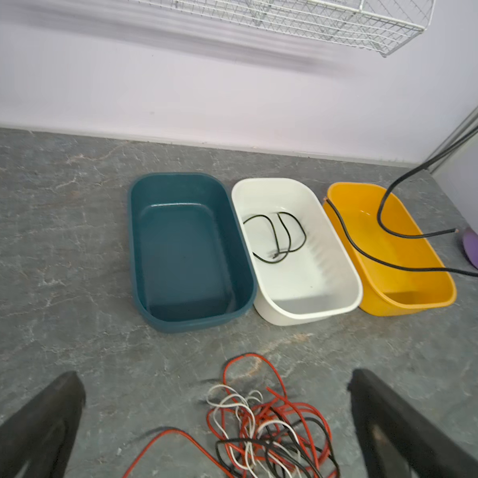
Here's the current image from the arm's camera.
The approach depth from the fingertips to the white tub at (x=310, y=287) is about 31 cm.
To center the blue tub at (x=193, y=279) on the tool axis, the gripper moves 2 cm to the left and 16 cm down.
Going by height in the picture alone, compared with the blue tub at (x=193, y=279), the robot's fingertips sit lower.
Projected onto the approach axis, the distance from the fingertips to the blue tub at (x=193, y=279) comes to 28 cm.
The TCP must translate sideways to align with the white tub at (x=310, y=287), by 17 cm to the right.
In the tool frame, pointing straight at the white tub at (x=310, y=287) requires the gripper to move down.
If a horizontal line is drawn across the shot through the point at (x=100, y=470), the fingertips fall above it.
